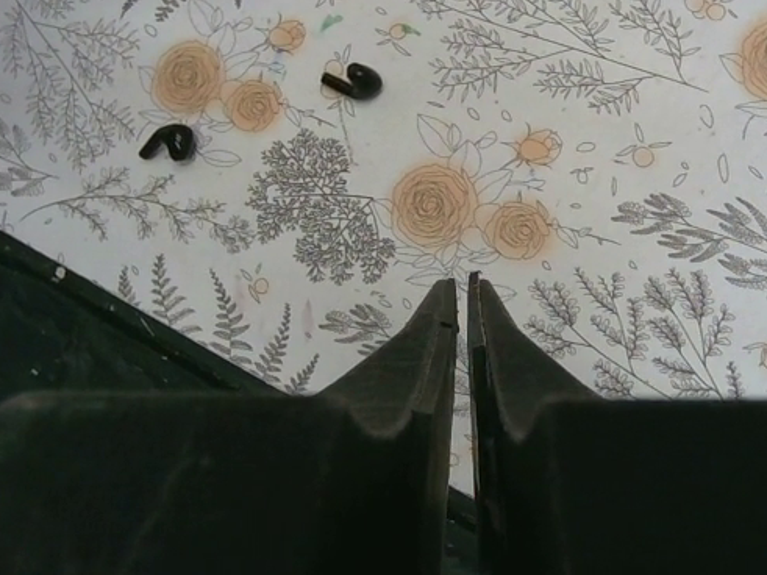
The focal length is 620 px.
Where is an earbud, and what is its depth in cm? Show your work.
Pixel: (177, 138)
Edge pixels: (148, 140), (193, 144)
Size in the image = √((193 − 148)² + (144 − 140)²) = 45 px
True size ≈ 2.3 cm
Distance = focal length × true size / size in the image = 620 × 2.3 / 45 = 31.7 cm
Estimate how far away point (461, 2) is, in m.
0.299
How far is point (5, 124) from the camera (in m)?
0.327
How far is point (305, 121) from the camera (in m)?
0.302
